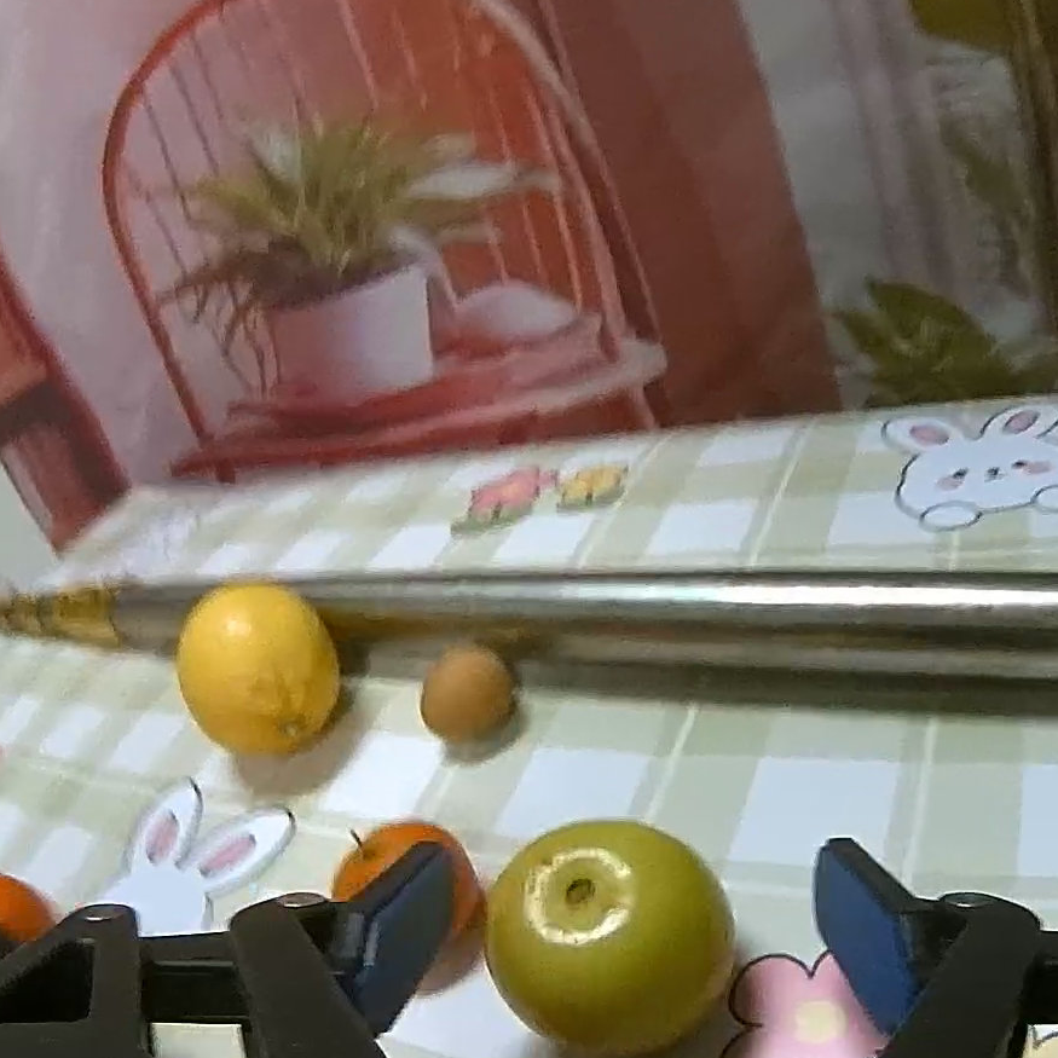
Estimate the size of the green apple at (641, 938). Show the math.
Physical size: about 4.6 cm
Edge pixels: (483, 938), (734, 938)
Size in the image = 734 - 483 = 251 px
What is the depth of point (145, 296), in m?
0.623
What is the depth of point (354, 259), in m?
0.570
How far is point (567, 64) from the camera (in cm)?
45.3
